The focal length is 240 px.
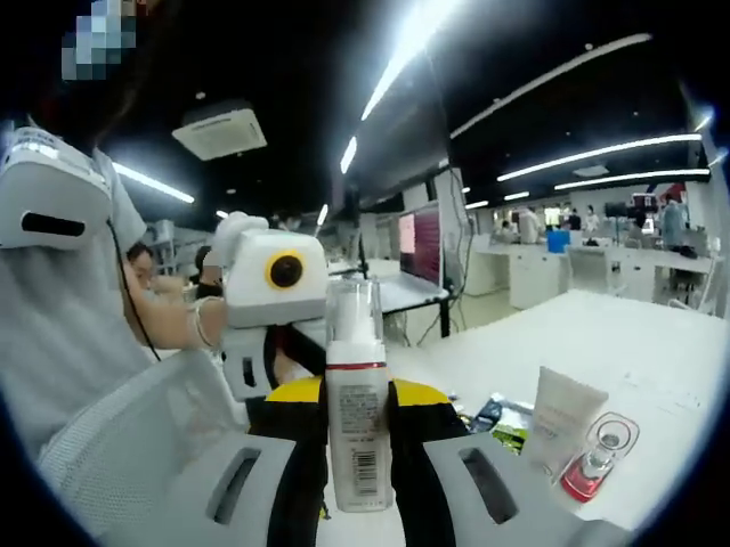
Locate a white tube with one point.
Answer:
(561, 416)

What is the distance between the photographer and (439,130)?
422 millimetres

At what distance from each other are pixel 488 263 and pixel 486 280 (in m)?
0.272

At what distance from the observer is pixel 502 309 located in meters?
2.746

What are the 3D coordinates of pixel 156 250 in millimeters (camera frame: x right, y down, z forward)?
(-4489, -553, 3916)

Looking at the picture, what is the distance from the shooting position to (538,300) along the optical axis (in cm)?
220.9

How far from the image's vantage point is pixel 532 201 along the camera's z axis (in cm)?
414.5

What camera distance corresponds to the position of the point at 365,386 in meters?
0.100

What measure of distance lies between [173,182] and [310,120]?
2.856 meters

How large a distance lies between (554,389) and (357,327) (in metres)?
0.140

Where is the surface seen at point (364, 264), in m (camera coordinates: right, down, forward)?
(0.025, -0.072, 1.700)

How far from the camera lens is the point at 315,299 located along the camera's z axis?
0.563ft

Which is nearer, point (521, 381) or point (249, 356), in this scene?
point (249, 356)

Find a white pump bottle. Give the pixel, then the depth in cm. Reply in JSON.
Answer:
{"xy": [358, 432], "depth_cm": 9.3}

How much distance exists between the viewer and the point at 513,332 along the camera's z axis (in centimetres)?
57.3

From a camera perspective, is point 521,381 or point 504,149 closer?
point 521,381

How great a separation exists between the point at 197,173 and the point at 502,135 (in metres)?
5.090

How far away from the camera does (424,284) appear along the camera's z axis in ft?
2.280

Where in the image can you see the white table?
(650, 342)

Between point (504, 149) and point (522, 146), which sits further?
point (504, 149)
